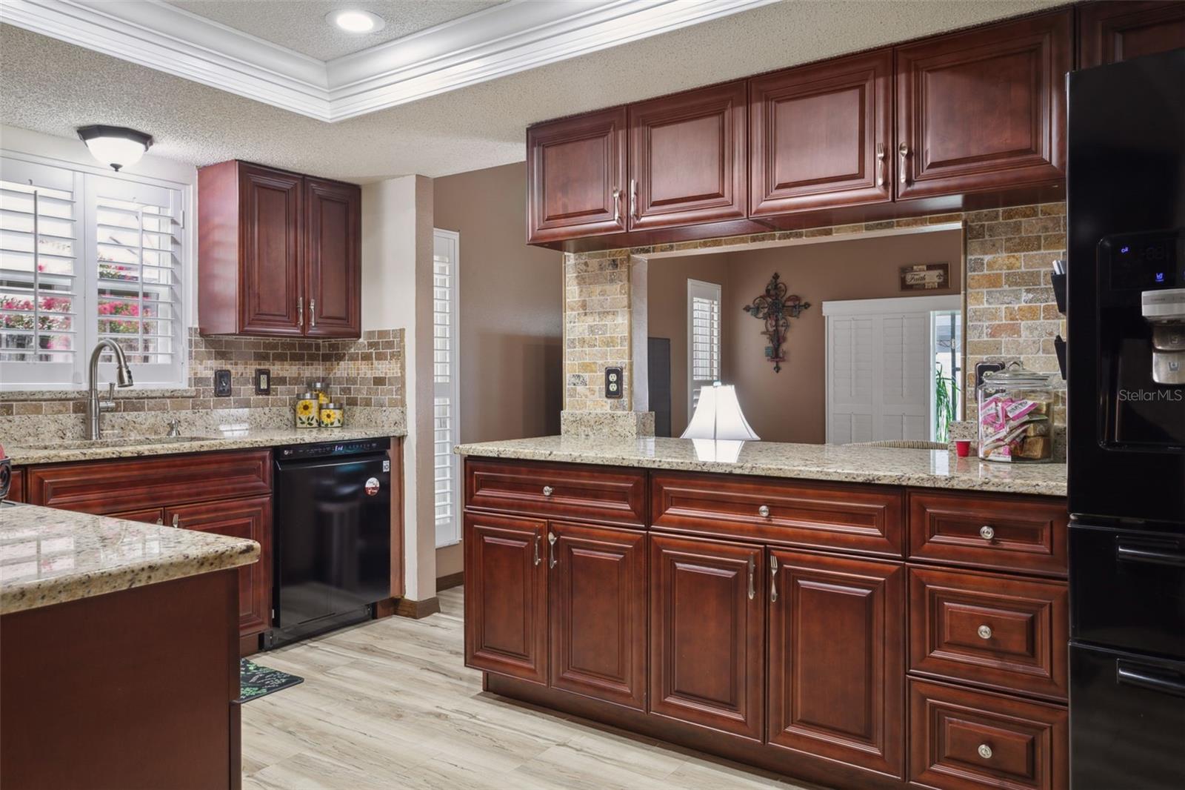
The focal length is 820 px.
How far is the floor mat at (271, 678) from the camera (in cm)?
322.5
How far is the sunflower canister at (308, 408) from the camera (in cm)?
429.7
